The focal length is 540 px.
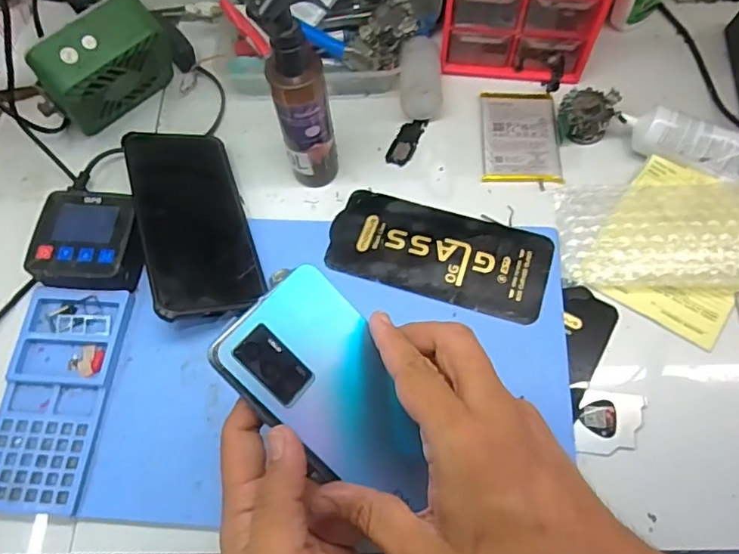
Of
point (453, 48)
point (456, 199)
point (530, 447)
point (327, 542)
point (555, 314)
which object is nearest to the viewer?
point (530, 447)

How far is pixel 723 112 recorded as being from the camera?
45.5cm

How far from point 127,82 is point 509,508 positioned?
1.408ft

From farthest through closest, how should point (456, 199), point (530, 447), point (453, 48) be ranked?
point (453, 48), point (456, 199), point (530, 447)

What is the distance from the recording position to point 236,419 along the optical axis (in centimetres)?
27.8

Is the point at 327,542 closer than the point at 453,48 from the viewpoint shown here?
Yes

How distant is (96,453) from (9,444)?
0.192ft

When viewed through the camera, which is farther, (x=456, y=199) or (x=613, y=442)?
(x=456, y=199)

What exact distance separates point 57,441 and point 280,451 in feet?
0.64

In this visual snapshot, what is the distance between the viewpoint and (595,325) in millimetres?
383

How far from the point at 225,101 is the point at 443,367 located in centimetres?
34.7

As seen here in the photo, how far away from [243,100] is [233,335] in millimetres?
300

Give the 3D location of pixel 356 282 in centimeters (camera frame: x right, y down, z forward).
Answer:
(-1.0, 0.4, 39.6)

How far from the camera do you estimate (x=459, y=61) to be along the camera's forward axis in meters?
0.49

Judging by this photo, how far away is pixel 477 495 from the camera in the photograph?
217 mm

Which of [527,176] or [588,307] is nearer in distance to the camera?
[588,307]

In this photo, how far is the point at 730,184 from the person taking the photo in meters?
0.41

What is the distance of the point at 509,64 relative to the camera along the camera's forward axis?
484mm

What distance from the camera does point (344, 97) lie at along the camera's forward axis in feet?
1.63

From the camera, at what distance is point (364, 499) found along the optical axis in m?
0.26

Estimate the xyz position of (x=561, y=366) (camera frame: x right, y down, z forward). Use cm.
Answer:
(13.0, 6.0, 36.3)

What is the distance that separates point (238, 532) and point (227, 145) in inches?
12.88

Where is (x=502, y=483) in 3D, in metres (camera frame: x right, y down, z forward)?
(0.054, 0.083, 0.217)
